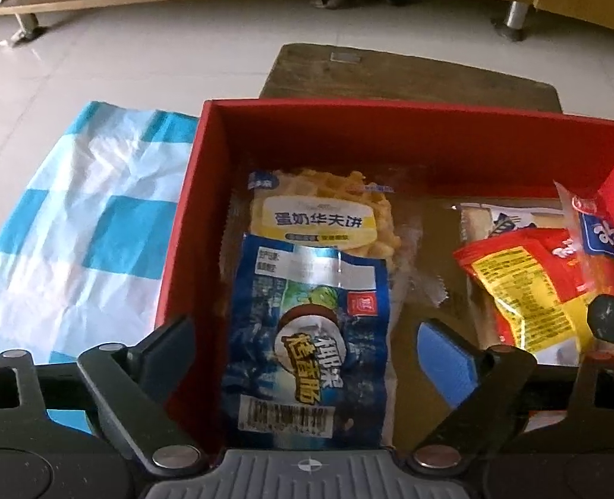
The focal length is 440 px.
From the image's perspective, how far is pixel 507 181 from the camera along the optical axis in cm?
26.9

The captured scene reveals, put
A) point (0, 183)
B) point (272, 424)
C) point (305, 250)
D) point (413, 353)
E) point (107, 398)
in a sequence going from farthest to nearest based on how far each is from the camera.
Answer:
1. point (0, 183)
2. point (413, 353)
3. point (305, 250)
4. point (272, 424)
5. point (107, 398)

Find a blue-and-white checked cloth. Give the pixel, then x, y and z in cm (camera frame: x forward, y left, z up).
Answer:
[85, 232], at (26.4, 14.4, 1.0)

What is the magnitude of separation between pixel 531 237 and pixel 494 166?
59 millimetres

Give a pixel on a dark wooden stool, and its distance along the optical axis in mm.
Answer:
(406, 77), 370 mm

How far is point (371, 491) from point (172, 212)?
245 millimetres

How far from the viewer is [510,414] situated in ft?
0.248

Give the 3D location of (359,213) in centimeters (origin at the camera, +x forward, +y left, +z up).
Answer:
(22.4, -2.7, 1.8)

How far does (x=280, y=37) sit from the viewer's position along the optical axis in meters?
0.780

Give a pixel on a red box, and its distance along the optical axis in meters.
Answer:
(430,131), 0.239 meters

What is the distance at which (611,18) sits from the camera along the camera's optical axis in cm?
60.1

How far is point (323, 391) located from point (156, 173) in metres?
0.194

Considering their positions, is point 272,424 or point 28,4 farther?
point 28,4

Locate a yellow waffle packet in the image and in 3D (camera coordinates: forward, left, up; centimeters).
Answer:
(317, 214), at (22.1, -0.5, 1.7)

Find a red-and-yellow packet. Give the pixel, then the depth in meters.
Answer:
[531, 285], 0.200 meters

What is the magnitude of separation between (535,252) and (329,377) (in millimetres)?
128

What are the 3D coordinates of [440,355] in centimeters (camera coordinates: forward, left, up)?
(12.2, -3.8, -3.1)

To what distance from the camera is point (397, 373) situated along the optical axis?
0.218 metres

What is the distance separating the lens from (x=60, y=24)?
2.839ft

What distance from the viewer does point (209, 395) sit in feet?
0.630

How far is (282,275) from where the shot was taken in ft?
0.638

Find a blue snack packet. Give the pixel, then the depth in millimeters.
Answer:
(305, 345), 181 millimeters

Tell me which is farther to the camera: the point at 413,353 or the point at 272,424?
the point at 413,353
